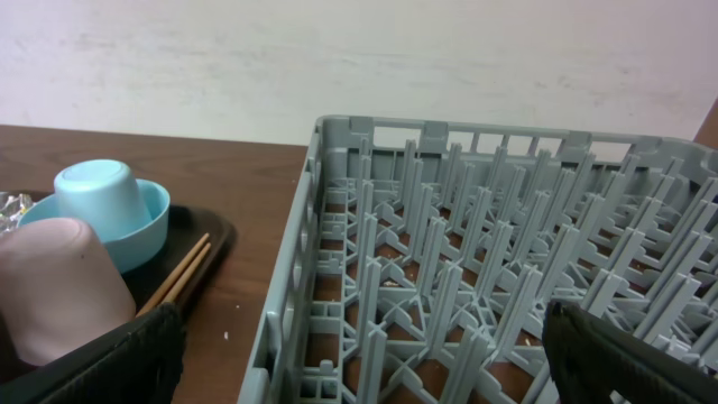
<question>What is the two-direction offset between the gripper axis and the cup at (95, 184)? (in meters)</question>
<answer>0.213 m left and 0.039 m down</answer>
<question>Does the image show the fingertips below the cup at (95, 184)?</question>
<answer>yes</answer>
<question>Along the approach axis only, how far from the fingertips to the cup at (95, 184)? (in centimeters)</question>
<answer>around 20.0 cm</answer>
